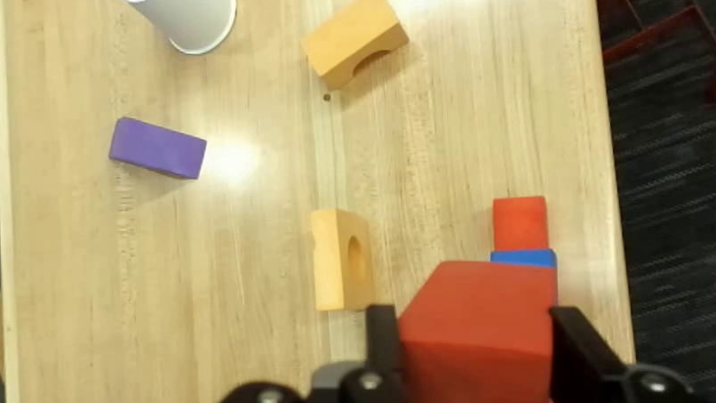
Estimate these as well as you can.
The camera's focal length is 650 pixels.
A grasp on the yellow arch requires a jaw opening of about 4.5 cm.
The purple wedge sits 58.0 cm from the camera.
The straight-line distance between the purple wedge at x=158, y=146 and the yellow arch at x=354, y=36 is 20.0 cm.
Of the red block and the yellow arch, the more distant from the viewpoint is the yellow arch.
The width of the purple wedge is 4.0 cm.
